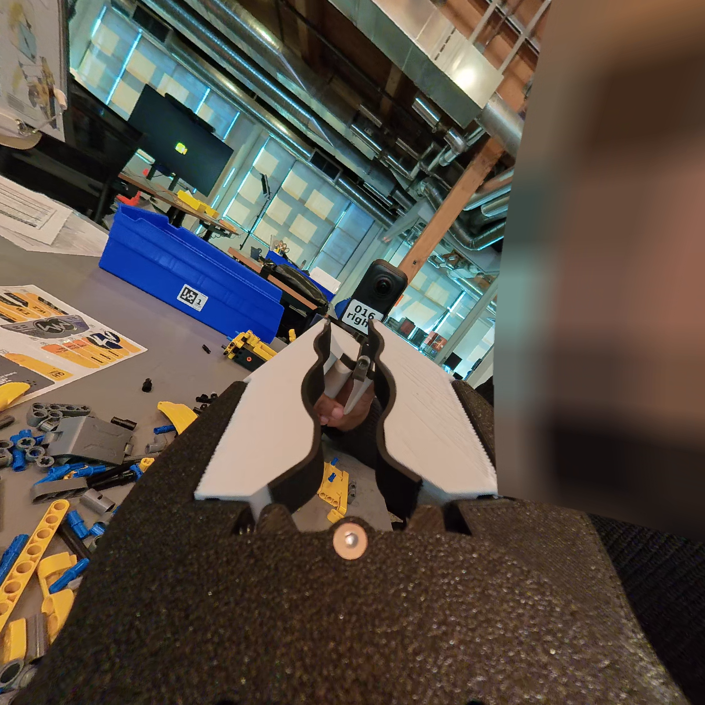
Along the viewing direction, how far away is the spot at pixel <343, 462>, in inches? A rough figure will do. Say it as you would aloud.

sixteen inches

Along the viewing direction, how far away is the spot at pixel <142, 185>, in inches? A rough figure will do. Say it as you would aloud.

ninety-four inches

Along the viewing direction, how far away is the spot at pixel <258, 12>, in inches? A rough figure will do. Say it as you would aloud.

one hundred fifty-seven inches

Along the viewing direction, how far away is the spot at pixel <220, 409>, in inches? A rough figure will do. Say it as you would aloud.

three inches

